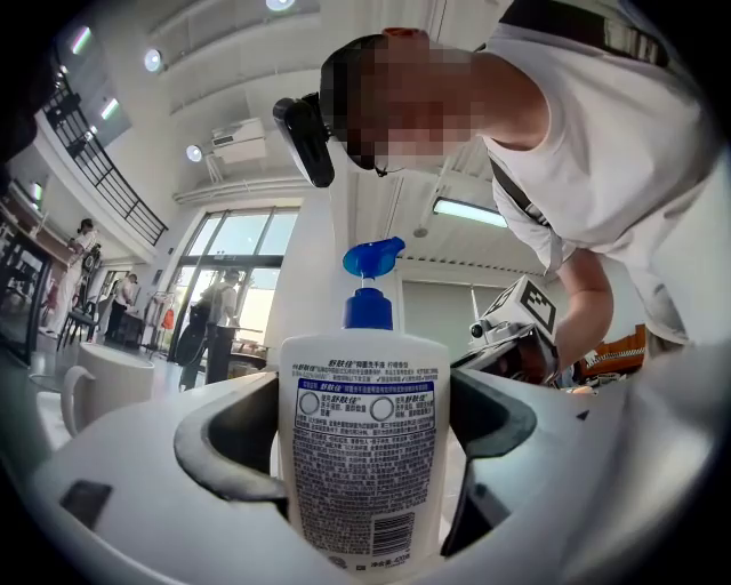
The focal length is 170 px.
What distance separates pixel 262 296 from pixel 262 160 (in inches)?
177.84

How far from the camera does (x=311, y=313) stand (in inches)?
121.36

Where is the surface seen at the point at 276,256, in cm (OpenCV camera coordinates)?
(-206.9, -82.0, 382.4)

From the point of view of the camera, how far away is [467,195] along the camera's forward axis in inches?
80.17

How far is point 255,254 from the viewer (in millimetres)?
3826

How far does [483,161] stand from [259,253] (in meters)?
4.728

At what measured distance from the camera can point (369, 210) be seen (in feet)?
8.334

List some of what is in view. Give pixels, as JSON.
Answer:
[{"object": "bottle", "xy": [366, 390]}]

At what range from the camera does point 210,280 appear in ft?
11.453

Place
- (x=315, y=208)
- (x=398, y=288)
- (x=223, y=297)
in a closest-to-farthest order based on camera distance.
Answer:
(x=223, y=297), (x=398, y=288), (x=315, y=208)

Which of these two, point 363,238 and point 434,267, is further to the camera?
point 434,267

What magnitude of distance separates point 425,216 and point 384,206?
2.079 ft

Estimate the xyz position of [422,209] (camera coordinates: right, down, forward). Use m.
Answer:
(0.897, -1.251, 2.434)

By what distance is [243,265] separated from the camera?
3674mm

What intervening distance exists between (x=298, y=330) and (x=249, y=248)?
2.767 m

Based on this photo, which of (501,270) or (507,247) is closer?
(507,247)

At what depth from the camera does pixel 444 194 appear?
208.1 centimetres

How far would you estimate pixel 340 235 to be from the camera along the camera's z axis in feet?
8.645
